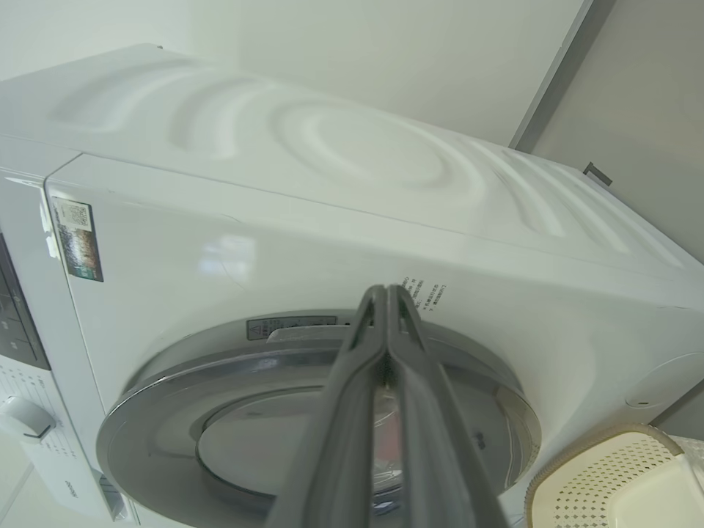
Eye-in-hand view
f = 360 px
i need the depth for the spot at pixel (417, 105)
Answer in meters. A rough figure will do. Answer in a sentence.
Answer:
The distance from the camera to the spot at pixel (417, 105) is 0.77 m.
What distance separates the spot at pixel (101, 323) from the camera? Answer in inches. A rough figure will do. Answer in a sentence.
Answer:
The distance between the lens and the spot at pixel (101, 323) is 11 in.
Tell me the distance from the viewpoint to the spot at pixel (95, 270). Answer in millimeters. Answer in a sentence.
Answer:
Relative to the camera, the spot at pixel (95, 270) sits at a depth of 265 mm.
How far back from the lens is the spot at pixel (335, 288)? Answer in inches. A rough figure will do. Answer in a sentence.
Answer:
The camera sees the spot at pixel (335, 288) at a depth of 11 in.
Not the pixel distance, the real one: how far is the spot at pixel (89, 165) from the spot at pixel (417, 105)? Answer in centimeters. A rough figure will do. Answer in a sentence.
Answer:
The real-world distance between the spot at pixel (89, 165) and the spot at pixel (417, 105) is approximately 66 cm.
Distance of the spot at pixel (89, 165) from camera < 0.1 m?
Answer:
no
